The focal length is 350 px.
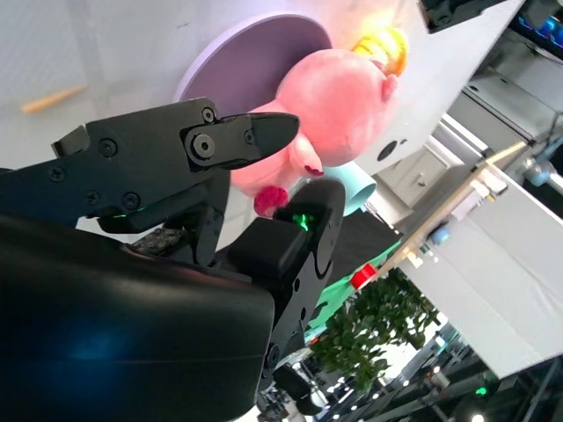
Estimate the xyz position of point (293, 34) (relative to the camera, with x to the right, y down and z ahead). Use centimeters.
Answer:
(0.9, -16.5, 31.7)

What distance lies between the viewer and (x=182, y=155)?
8.8cm

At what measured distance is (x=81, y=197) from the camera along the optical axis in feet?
0.230

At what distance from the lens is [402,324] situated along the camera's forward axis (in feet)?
12.567

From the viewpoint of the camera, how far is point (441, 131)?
1.773m

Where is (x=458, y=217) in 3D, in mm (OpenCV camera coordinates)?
(987, 23, 1950)

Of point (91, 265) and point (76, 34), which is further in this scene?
point (76, 34)

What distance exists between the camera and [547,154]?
186.3 centimetres

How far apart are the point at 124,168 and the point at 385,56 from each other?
0.399 m

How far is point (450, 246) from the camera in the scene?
210.8cm

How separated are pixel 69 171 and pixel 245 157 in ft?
0.164

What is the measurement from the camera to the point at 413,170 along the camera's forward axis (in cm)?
183.7

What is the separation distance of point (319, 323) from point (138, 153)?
144.1 cm

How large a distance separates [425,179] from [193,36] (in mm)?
1727

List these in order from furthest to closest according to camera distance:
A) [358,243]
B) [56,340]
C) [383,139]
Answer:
[358,243] → [383,139] → [56,340]

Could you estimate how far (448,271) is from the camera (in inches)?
85.75

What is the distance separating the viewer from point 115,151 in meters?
0.075

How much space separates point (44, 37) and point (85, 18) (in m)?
0.027

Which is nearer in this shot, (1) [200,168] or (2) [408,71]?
(1) [200,168]

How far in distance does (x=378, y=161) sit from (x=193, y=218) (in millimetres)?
725

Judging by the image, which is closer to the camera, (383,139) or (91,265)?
(91,265)

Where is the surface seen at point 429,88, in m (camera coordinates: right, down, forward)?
(0.285, -0.245, 0.675)

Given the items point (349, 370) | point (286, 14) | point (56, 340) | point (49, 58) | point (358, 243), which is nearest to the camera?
point (56, 340)
